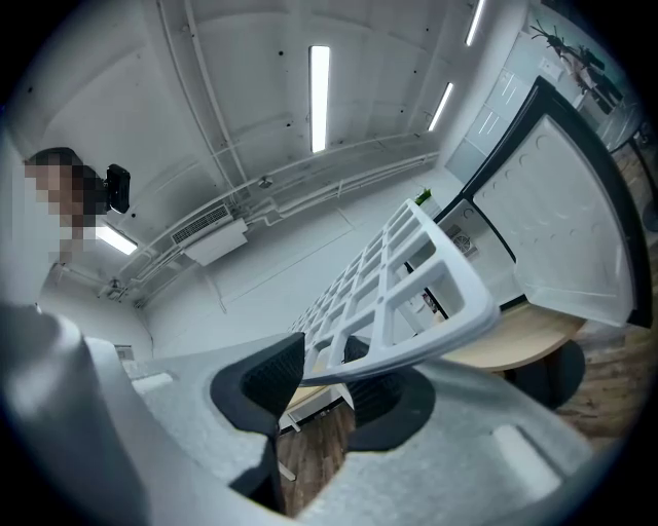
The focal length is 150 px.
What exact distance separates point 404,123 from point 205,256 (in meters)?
5.444

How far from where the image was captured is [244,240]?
2.399 meters

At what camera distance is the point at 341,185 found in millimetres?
2537

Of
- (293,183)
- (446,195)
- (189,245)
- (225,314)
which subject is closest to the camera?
(189,245)

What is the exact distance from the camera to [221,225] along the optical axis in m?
1.957

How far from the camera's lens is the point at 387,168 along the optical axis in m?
2.882

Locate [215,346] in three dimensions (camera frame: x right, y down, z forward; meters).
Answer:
(-1.711, 1.337, 1.896)

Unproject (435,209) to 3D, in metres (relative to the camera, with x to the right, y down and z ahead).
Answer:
(0.527, -0.247, 0.650)

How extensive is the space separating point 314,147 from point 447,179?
4.595m

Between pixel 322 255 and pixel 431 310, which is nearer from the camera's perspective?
pixel 431 310

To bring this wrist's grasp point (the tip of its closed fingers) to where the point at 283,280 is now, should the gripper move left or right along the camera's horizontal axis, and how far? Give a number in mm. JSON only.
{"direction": "left", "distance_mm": 690}

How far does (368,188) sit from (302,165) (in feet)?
5.163

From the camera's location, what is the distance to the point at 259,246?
2615mm

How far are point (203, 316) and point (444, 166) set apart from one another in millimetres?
7052

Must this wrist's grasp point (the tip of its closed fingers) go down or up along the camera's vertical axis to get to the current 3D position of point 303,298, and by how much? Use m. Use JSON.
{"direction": "down", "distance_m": 0.541}

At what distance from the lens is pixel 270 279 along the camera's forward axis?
94.09 inches

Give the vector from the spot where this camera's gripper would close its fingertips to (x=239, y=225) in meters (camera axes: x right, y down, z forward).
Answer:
(-1.281, -0.553, 1.966)

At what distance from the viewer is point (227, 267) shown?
2415mm

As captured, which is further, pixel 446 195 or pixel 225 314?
pixel 446 195

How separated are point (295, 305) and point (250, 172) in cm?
231.1

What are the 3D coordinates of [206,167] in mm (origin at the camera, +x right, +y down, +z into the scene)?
(-1602, -1216, 1573)

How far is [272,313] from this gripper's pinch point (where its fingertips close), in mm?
2363

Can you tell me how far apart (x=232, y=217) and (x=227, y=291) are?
1.191 metres

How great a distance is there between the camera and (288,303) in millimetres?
2271

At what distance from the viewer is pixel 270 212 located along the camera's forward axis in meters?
2.362

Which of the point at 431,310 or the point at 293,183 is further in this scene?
the point at 293,183

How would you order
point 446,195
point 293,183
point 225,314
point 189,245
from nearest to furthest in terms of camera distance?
point 189,245, point 225,314, point 293,183, point 446,195
